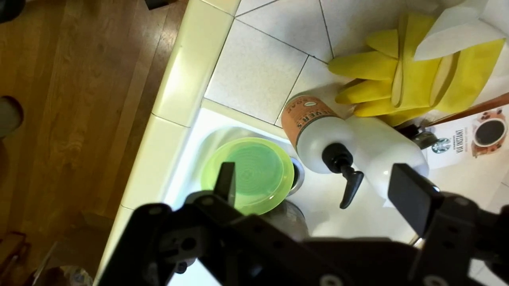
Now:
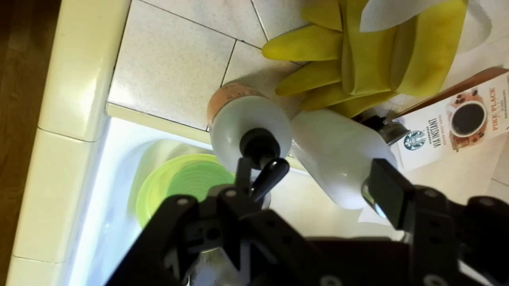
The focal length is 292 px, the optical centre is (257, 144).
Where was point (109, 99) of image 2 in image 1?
[205, 95]
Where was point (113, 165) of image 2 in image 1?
[196, 144]
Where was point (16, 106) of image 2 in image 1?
[68, 68]
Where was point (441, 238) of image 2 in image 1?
on the gripper
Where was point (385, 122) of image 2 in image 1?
[419, 130]
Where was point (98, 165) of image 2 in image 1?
[187, 144]
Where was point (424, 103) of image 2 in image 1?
[454, 115]
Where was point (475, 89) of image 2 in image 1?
[500, 108]
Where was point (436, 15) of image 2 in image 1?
[477, 49]
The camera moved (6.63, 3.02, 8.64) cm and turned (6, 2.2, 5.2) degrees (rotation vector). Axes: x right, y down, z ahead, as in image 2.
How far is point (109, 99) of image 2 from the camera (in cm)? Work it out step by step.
Same point in image 1: (205, 95)
Lens distortion: small
With the camera's turn undone = (205, 95) rotated by (-6, -2.2, -5.2) degrees = (191, 131)
Shift in x = 191 - 109 = 82 px
Pixels from centre = 191 - 257 = -66 px
Depth = (focal length * move right - pixels from centre * move ahead) / shift = (292 * 6.63 - (-66) * 8.64) / 82 = (1935.96 - (-570.24)) / 82 = 2506.2 / 82 = 30.6 cm
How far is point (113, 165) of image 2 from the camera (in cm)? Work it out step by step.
Same point in image 1: (196, 144)
Lens distortion: small
With the camera's turn undone = (196, 144) rotated by (-6, -2.2, -5.2) degrees = (185, 181)
Shift in x = 185 - 113 = 72 px
Pixels from centre = 185 - 257 = -72 px
Depth = (focal length * move right - pixels from centre * move ahead) / shift = (292 * 6.63 - (-72) * 8.64) / 72 = (1935.96 - (-622.08)) / 72 = 2558.04 / 72 = 35.5 cm
